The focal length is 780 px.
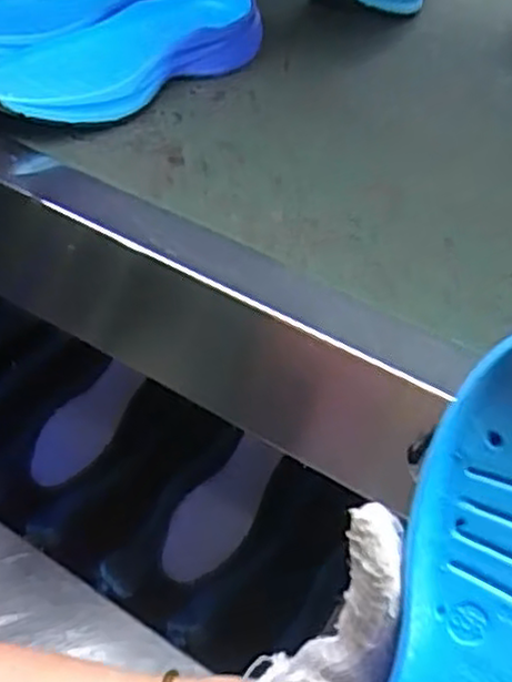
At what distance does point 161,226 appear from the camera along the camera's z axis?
436mm

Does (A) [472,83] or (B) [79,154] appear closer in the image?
(B) [79,154]

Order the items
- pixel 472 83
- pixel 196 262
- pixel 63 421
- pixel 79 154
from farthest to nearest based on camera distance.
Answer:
pixel 63 421, pixel 472 83, pixel 79 154, pixel 196 262

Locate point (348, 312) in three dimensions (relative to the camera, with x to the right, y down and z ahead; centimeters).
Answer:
(4.6, -1.4, 39.0)

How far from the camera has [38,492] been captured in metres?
0.896

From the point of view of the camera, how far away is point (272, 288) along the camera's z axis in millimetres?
398

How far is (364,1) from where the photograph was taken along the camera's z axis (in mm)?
710

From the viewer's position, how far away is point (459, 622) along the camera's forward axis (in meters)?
0.265

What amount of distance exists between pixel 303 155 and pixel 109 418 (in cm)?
47.3

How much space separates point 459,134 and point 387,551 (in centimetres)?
38.6

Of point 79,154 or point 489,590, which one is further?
point 79,154

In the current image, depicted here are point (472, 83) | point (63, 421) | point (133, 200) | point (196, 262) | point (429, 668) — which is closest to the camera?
point (429, 668)

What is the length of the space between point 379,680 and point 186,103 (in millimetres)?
436

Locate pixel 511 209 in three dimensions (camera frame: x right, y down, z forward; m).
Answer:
(0.159, -0.082, 0.486)

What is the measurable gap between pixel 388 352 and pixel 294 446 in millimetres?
468

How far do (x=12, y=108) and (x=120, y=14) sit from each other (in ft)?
0.537

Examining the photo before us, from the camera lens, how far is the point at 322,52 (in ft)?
2.219

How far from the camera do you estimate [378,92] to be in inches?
24.33

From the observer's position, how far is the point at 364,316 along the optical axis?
1.285 ft

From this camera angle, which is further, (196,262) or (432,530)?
(196,262)

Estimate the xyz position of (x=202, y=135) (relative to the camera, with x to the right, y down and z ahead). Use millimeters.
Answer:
(-37, -144, 545)

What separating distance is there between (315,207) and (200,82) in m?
0.190

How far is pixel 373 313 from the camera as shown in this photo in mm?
395
